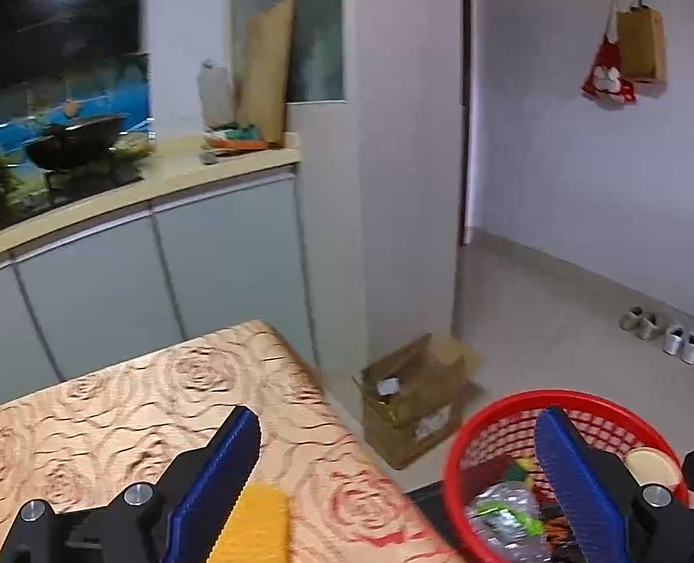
[request] The flat yellow ribbed rectangular wrapper at [252, 540] is how far from the camera?
[reply] 8.3 inches
[request] The gold rose-patterned tablecloth at [63, 436] is how far from the camera?
[reply] 12.1 inches
[request] The point at [543, 512] is how far from the camera?
[reply] 12.7 inches
[request] The point at [595, 551] is how far from the camera?
[reply] 2.3 inches
